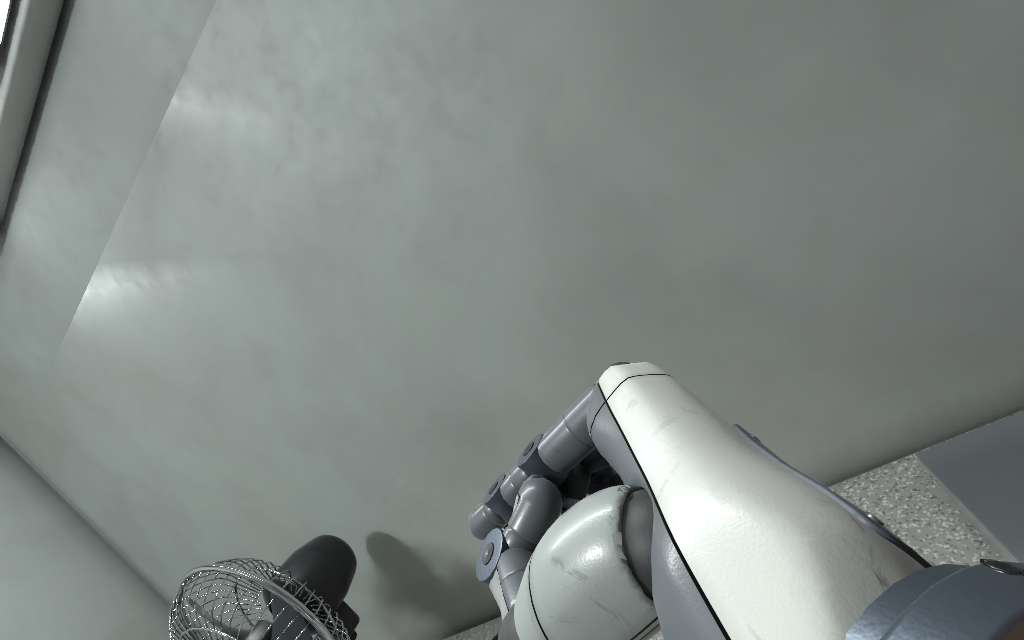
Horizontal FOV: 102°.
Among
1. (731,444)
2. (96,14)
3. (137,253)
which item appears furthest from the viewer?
(137,253)

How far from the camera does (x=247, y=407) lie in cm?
70.3

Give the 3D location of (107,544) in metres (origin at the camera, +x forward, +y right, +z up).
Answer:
(1.001, -0.977, -0.542)

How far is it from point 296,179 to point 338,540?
1.740 feet

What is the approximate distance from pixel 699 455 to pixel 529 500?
0.228 feet

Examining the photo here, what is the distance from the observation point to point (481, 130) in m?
0.450

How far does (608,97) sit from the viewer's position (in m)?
0.406

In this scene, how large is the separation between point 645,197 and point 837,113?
0.556ft

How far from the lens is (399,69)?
1.486 feet

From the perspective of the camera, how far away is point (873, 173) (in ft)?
1.210

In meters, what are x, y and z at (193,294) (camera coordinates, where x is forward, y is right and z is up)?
(0.651, -0.500, 0.040)

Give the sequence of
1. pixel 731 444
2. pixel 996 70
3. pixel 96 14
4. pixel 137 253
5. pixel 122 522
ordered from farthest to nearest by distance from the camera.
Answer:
pixel 122 522
pixel 137 253
pixel 96 14
pixel 996 70
pixel 731 444

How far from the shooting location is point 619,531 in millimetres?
87

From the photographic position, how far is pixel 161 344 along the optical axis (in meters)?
0.711

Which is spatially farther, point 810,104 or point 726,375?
point 726,375

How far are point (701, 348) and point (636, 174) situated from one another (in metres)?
0.202

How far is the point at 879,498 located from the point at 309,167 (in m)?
0.735

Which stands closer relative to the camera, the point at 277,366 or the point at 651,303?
the point at 651,303

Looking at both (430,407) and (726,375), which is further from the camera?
(430,407)

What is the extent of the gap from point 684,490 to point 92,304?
100.7cm

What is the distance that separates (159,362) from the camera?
728mm

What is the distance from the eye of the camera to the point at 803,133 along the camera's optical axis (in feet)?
1.224

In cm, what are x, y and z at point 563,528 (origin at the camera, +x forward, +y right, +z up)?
(9.6, 1.2, -4.8)
